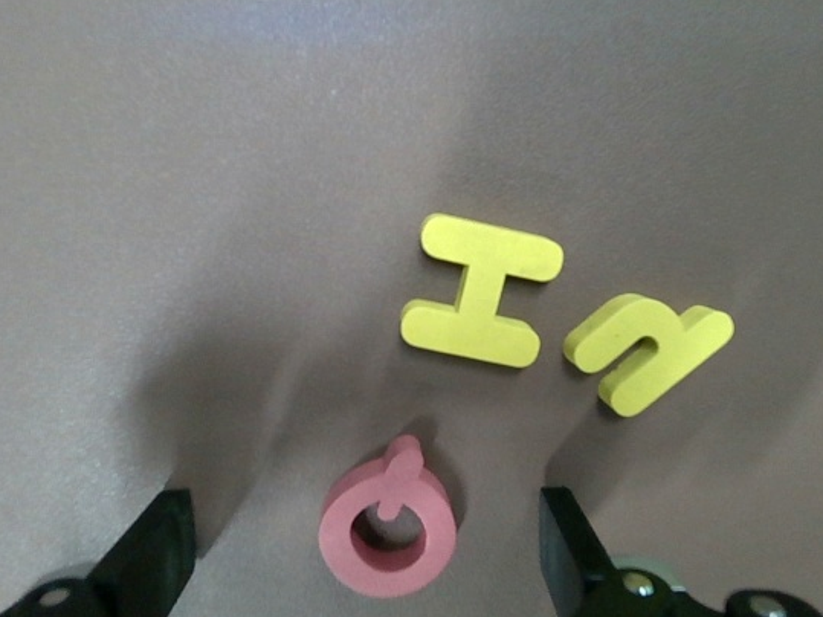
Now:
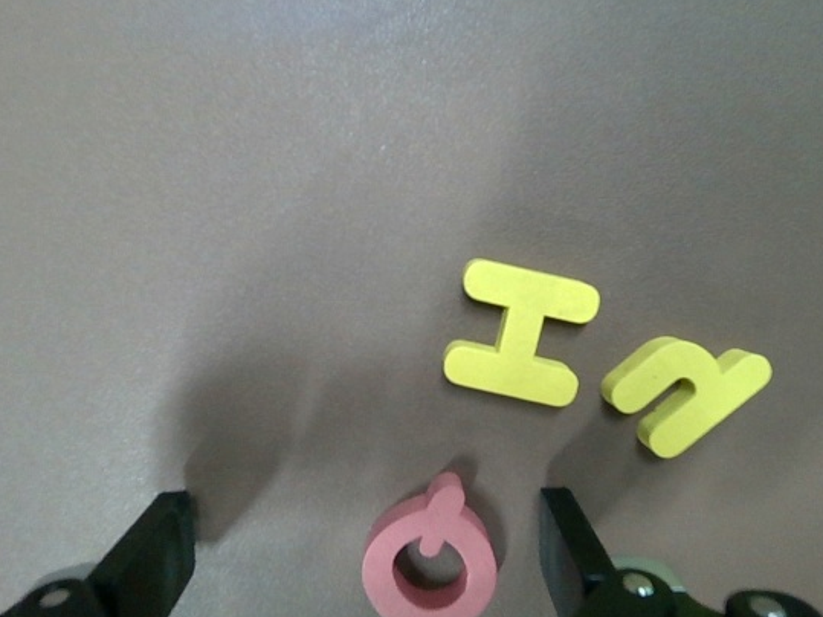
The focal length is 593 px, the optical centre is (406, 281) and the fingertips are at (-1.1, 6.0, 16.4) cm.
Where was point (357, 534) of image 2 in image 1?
[314, 499]
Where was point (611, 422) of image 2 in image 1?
[572, 381]
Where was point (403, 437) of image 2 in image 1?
[361, 401]
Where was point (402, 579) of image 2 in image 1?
[360, 543]
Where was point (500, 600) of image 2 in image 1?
[459, 559]
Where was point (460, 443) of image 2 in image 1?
[419, 406]
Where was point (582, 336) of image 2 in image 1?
[544, 294]
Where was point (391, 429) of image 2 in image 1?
[348, 393]
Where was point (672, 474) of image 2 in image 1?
[634, 432]
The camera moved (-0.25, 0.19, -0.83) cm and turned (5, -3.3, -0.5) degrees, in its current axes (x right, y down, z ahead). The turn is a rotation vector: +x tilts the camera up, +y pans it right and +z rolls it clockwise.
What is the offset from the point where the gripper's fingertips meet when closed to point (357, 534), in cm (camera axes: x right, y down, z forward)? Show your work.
Same point in image 1: (314, 499)
Lens distortion: small
Without the rotation = (314, 499) rotated by (-5, 3.3, 0.5) degrees = (344, 557)
Parallax in y = 557 − 534 = 23 px
Pixels from centre = 557 − 281 = 276 px
Depth = (focal length × move down − pixels from centre × move ahead) ÷ parallax = (593 × 0.19 − 276 × (-0.83)) ÷ 23 = (112.67 − (-229.08)) ÷ 23 = 341.75 ÷ 23 = 14.9 cm
Right of the camera = (x − centre x) × depth ÷ focal length = (357 − 406) × 14.9 ÷ 593 = -1.2 cm
Down from the camera = (y − centre y) × depth ÷ focal length = (534 − 281) × 14.9 ÷ 593 = 6.4 cm
Offset = (right, down, depth) − fingertips = (-1.2, 6.4, 14.9) − (-1.1, 6.0, 16.4) = (-0.1, 0.4, -1.5) cm
Would the fingertips close on that exact spot? yes
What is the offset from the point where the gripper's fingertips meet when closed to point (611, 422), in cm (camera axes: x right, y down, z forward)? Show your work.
Same point in image 1: (572, 381)
Lens distortion: small
Without the rotation = (572, 381) rotated by (-5, 3.3, 0.5) degrees = (612, 439)
Parallax in y = 439 − 422 = 17 px
Pixels from centre = 439 − 281 = 158 px
Depth = (focal length × move down − pixels from centre × move ahead) ÷ parallax = (593 × 0.19 − 158 × (-0.83)) ÷ 17 = (112.67 − (-131.14)) ÷ 17 = 243.81 ÷ 17 = 14.3 cm
Right of the camera = (x − centre x) × depth ÷ focal length = (611 − 406) × 14.3 ÷ 593 = 4.9 cm
Down from the camera = (y − centre y) × depth ÷ focal length = (422 − 281) × 14.3 ÷ 593 = 3.4 cm
Offset = (right, down, depth) − fingertips = (4.9, 3.4, 14.3) − (-1.1, 6.0, 16.4) = (6.0, -2.6, -2.1) cm
Would the fingertips close on that exact spot? no
